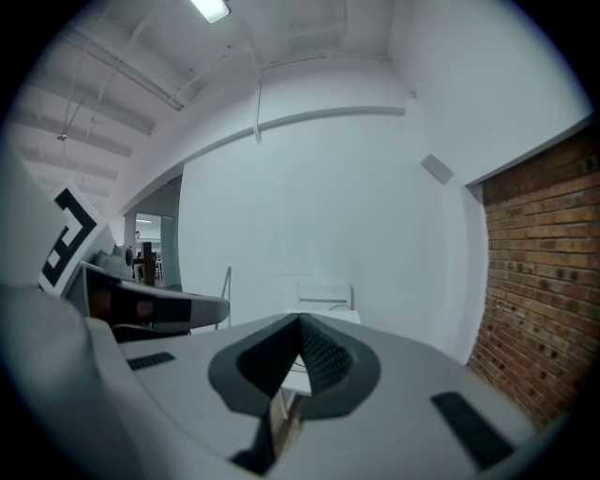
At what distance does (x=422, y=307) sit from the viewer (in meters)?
0.72

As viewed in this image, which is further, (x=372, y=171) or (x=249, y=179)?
(x=249, y=179)

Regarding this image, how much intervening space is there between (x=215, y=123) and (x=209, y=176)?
0.64 m

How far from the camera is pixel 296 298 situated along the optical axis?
90.6 cm

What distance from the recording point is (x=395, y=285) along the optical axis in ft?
2.54

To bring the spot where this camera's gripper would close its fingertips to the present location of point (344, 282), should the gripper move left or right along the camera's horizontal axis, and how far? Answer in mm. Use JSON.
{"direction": "right", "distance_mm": 282}

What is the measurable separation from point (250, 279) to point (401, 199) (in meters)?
1.19

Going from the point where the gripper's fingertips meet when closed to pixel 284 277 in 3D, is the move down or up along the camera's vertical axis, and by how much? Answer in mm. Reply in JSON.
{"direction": "down", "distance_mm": 194}

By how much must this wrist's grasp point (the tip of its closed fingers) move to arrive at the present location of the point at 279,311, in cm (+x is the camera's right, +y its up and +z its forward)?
(-13.8, -45.5, 84.7)

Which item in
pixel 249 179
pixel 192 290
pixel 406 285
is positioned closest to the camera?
pixel 406 285

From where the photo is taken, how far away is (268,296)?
38.52 inches

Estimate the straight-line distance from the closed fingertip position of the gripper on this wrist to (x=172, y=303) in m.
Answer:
0.10

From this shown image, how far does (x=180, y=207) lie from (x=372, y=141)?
191.1 cm

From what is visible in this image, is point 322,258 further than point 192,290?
No

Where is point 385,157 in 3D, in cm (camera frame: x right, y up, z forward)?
(58.7, 57.0, 80.3)

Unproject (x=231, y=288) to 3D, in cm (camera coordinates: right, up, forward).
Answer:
(-56.4, -38.6, 106.4)

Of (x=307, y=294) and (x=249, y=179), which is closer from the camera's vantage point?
(x=307, y=294)

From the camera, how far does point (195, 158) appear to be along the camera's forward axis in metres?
1.24

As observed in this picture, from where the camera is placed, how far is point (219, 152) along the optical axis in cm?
114.1

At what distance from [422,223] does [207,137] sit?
203.8 cm

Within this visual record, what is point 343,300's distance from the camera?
82.4 centimetres

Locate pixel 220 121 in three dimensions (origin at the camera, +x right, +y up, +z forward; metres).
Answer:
(-0.824, 1.247, 1.099)

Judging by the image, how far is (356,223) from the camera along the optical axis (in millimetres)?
847

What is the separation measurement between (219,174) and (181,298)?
136.8 cm

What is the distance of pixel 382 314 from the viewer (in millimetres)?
786

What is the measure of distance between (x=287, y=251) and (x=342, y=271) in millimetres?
384

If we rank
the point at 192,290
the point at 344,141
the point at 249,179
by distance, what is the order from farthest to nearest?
the point at 192,290
the point at 249,179
the point at 344,141
